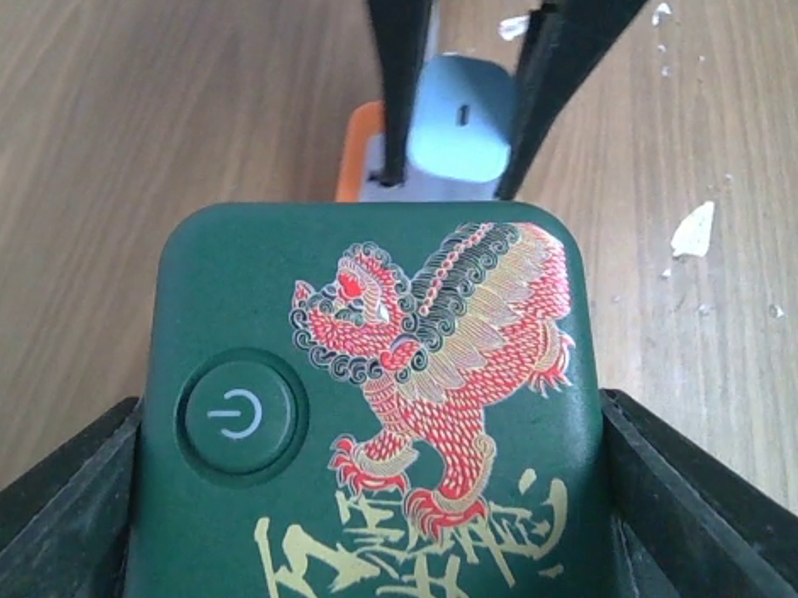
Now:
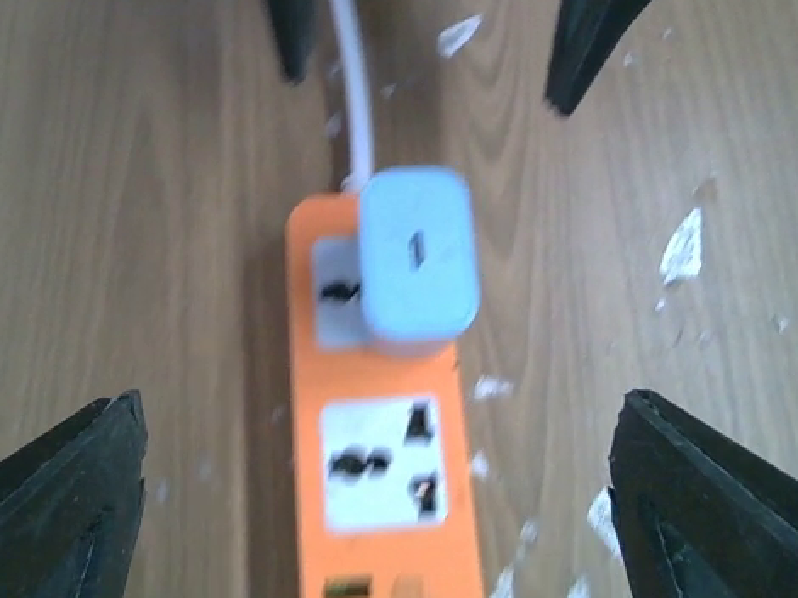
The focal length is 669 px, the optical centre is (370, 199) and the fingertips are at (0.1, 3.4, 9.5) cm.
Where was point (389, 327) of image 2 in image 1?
[426, 167]
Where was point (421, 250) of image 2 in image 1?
[466, 116]
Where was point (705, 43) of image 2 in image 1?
[736, 72]
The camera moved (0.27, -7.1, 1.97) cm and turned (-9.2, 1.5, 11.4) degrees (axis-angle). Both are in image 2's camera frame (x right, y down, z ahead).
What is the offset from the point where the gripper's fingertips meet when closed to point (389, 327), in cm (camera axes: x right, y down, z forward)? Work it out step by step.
Same point in image 1: (426, 167)
Lens distortion: small
With the camera's turn undone = (426, 167) rotated by (9.2, -1.5, -11.4) degrees = (391, 49)
Disparity in y = 49 - 327 = -278 px
Pixels from centre = 49 - 199 = -150 px
Depth = (focal length * move down - pixels from centre * move ahead) / disparity = (669 * (-7.1) - (-150) * 1.97) / (-278) = (-4749.9 - (-295.5)) / (-278) = -4454.4 / (-278) = 16.0 cm
Right of the camera = (x - centre x) * depth / focal length = (389 - 370) * 16.0 / 669 = 0.5 cm
Down from the camera = (y - centre y) * depth / focal length = (327 - 199) * 16.0 / 669 = 3.1 cm
From the fingertips = (right, down, depth) - fingertips = (0.5, 3.1, 16.0) - (0.1, 3.4, 9.5) = (0.4, -0.3, 6.5) cm
Between the fingers? no
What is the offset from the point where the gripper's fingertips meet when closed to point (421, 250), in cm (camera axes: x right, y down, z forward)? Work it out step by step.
Same point in image 1: (466, 116)
Lens distortion: small
With the camera's turn undone = (466, 116) rotated by (9.2, -1.5, -11.4) degrees = (422, -12)
Disparity in y = -12 - 250 = -262 px
Pixels from centre = -12 - 199 = -211 px
Depth = (focal length * move down - pixels from centre * move ahead) / disparity = (669 * (-7.1) - (-211) * 1.97) / (-262) = (-4749.9 - (-415.67)) / (-262) = -4334.23 / (-262) = 16.5 cm
Right of the camera = (x - centre x) * depth / focal length = (421 - 370) * 16.5 / 669 = 1.3 cm
Down from the camera = (y - centre y) * depth / focal length = (250 - 199) * 16.5 / 669 = 1.3 cm
From the fingertips = (right, down, depth) - fingertips = (1.3, 1.3, 16.5) - (0.1, 3.4, 9.5) = (1.2, -2.1, 7.0) cm
Between the fingers? no
